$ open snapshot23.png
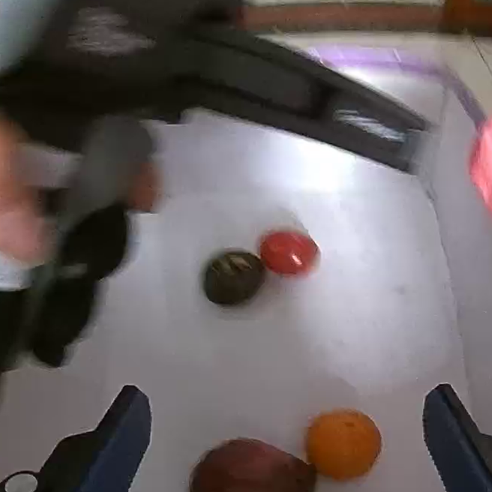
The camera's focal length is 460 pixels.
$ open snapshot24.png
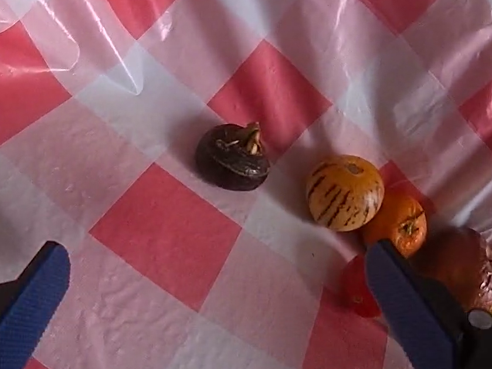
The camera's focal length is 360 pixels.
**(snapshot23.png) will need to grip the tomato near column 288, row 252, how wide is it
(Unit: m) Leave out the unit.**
0.04

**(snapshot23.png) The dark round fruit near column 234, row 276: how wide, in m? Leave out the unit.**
0.05

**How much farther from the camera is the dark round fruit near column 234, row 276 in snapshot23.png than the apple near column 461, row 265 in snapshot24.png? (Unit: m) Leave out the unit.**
0.14

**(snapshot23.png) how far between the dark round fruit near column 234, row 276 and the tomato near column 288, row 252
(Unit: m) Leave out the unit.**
0.04

